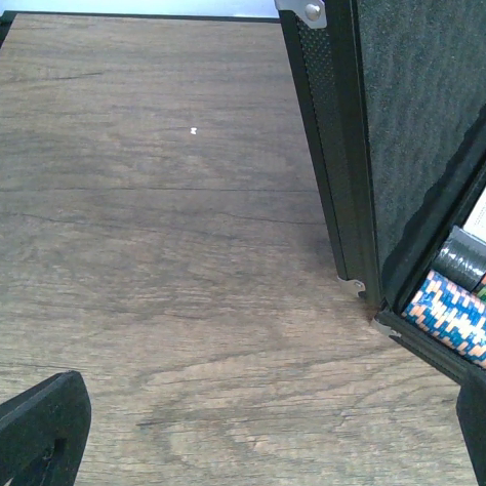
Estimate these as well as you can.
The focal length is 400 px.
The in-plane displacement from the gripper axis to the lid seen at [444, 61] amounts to 10.6 centimetres right and 7.3 centimetres up.
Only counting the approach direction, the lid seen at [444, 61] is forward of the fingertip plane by 19.9 centimetres.
